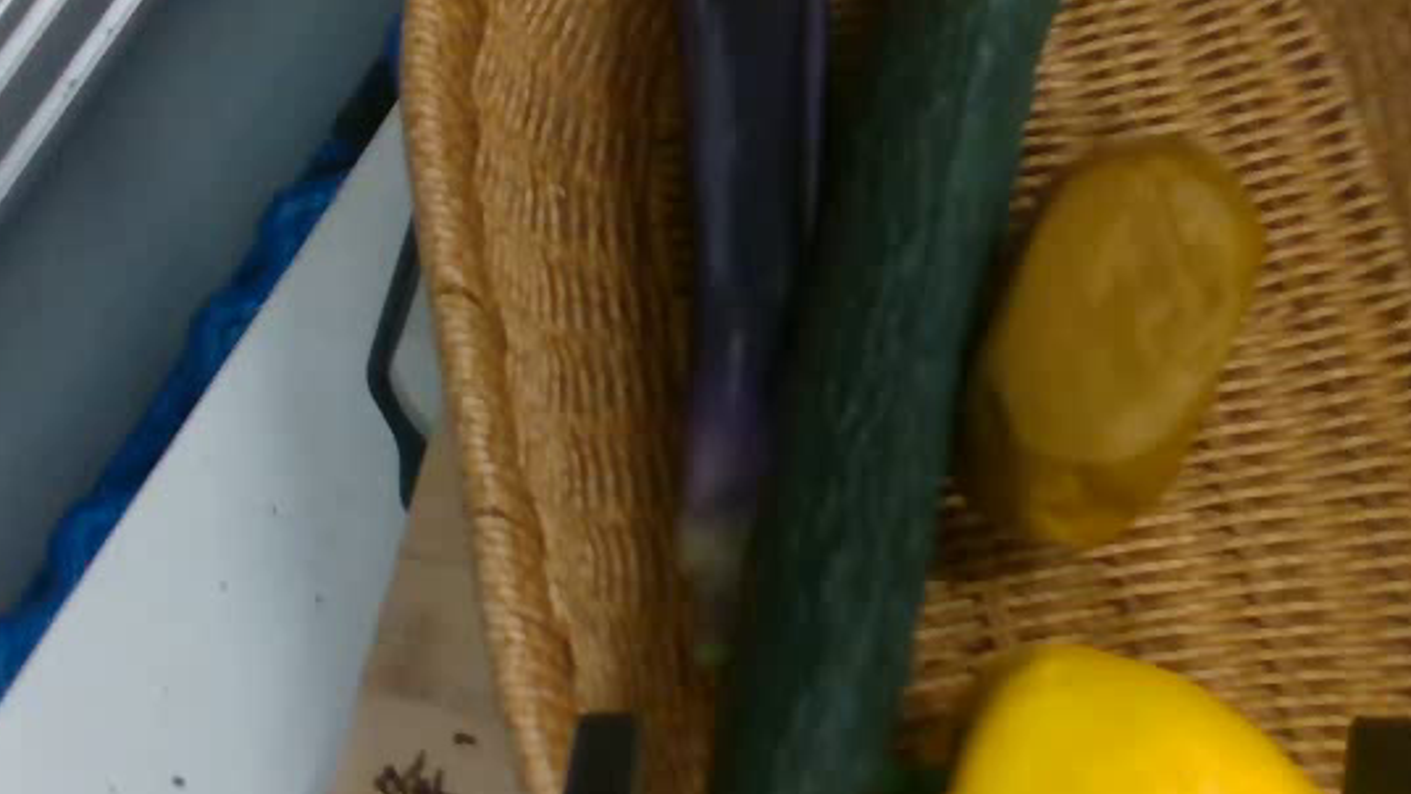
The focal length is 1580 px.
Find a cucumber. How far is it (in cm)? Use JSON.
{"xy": [920, 172], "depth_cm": 33.2}
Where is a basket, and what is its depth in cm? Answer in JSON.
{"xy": [1330, 14], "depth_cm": 38.3}
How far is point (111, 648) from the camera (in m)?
0.400
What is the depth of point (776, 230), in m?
0.352
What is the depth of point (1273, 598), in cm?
35.7
